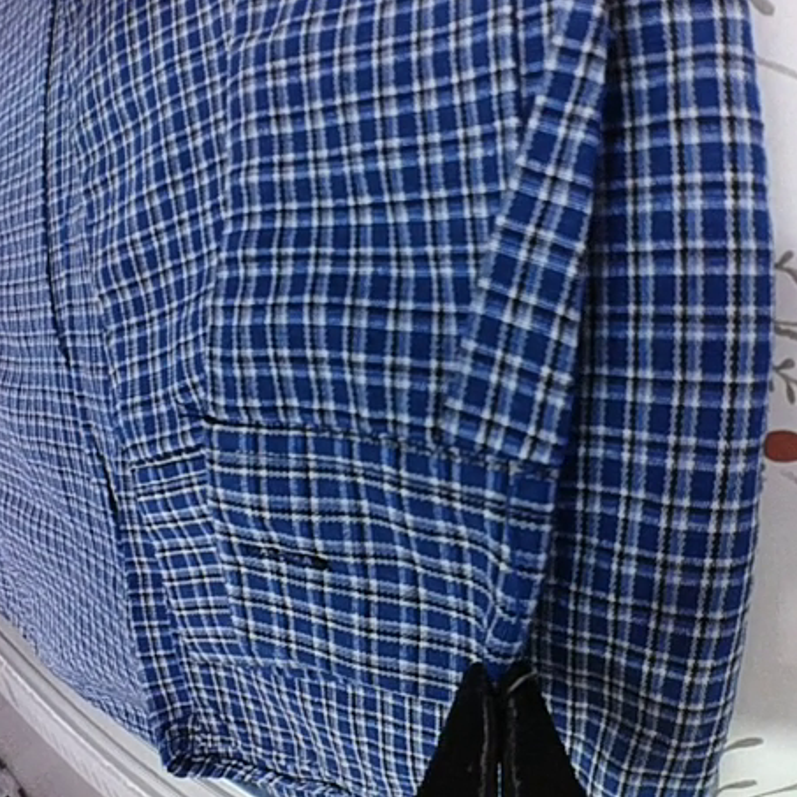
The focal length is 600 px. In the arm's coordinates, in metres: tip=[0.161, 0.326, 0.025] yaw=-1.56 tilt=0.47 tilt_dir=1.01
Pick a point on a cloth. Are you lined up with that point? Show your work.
Cloth: pixel (394, 280)
Spot straight below the gripper: (531, 636)
Gap right in the image ≈ -0.019 m
Gap up in the image ≈ 0.066 m
Image right, in the arm's axes = (cos(yaw), sin(yaw)) = (cos(-1.56), sin(-1.56)) = (0.011, -1.000)
Image up, in the arm's axes = (-sin(yaw), cos(yaw)) = (1.000, 0.011)
Move = gap right × image right + gap up × image up = -0.019 × (0.011, -1.000) + 0.066 × (1.000, 0.011) = (0.066, 0.020) m
Goal = tip + move = (0.161, 0.326) + (0.066, 0.020) = (0.227, 0.346) m
Distance to move = √(0.066² + 0.020²) = 0.069 m
Lined up (within 0.02 m)? 0.069 ≥ 0.02, so no
